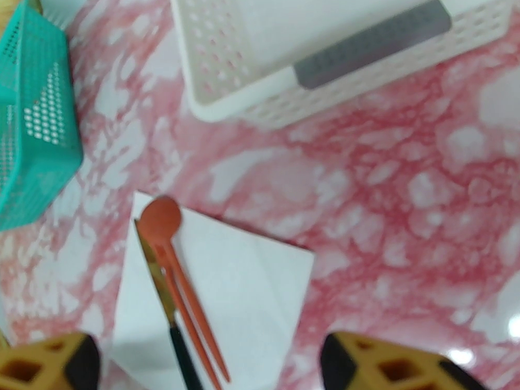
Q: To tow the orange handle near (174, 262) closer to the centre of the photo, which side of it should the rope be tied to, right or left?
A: Right.
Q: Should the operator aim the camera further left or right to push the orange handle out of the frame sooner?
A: Right.
